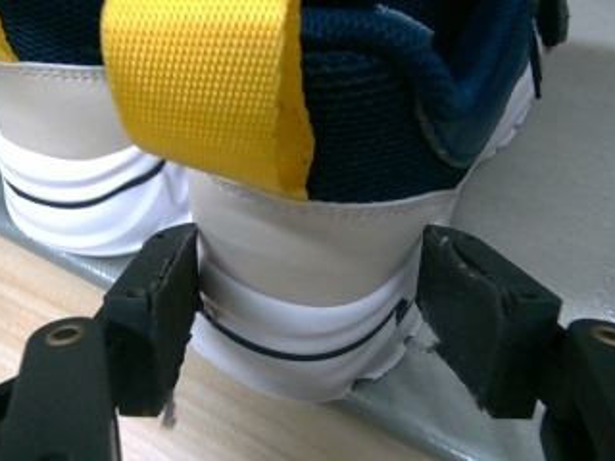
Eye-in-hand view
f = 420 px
Which is at a greater distance from the camera, pixel (325, 417) or pixel (556, 306)? Tell me briefly.
Pixel (325, 417), by depth.
How far does the camera sit from pixel (191, 423) in centimetres? Tell me briefly.
13.1 centimeters from the camera.
Work out how far pixel (135, 348) is from the camera's viewpoint. In centimetres, please. Answer in a sentence.
That's 6.8 centimeters.
When you look at this picture and think about how far things are from the camera, which would you say is nearer, pixel (348, 342) or pixel (466, 208)? Tell me briefly.
Going with pixel (348, 342).
how far away is pixel (95, 143) from the camera in this shot
In centimetres, please. Tell me briefly.
Roughly 12.5 centimeters from the viewpoint.
What's the length of the vector from pixel (135, 348) to pixel (325, 417) in centimetres? Tell me briefly.
Best guess: 8.2 centimeters.
Next, the distance between pixel (556, 306) and pixel (191, 423). In centimetres, please. Tell me briefly.
Somewhere around 11.0 centimeters.
